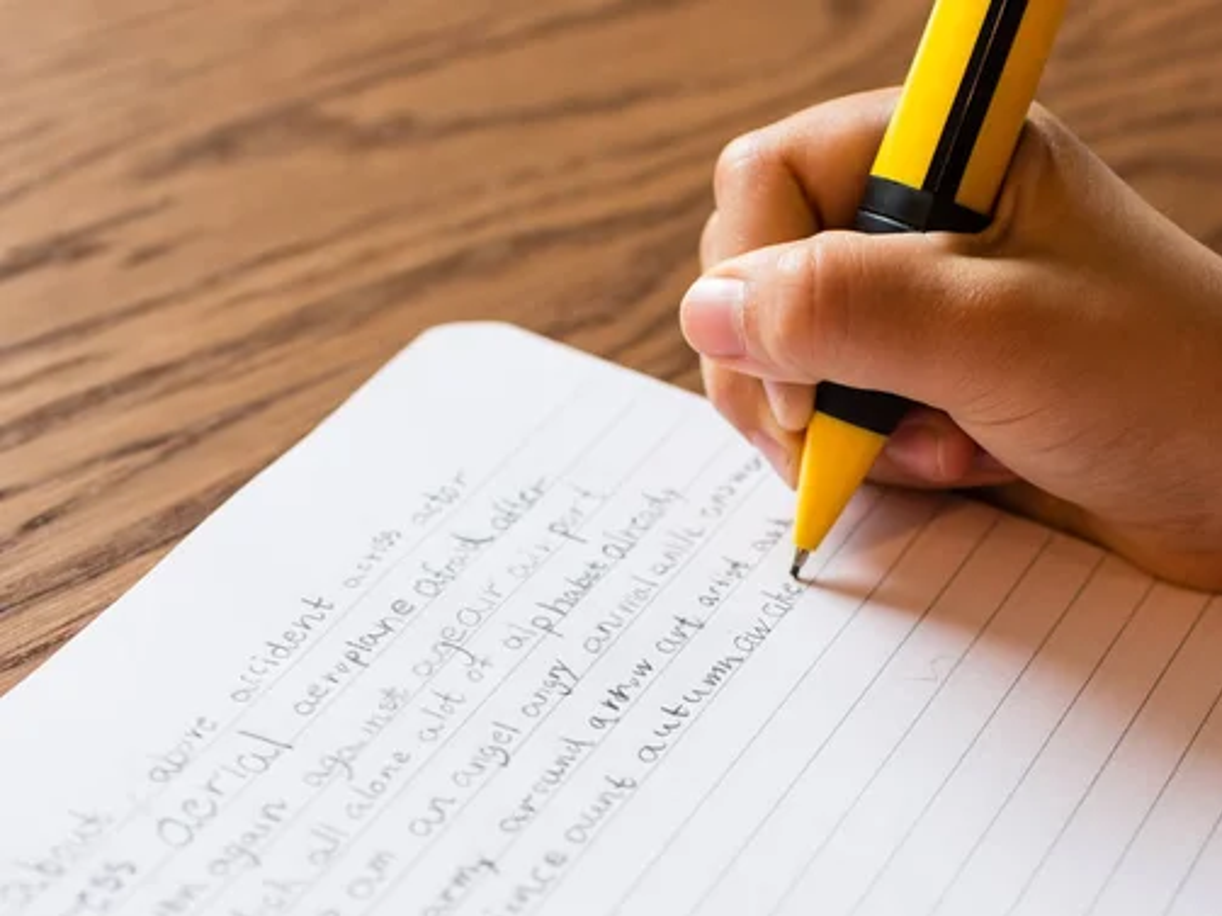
[INFO] the black pen grip depth: 35.3 centimetres
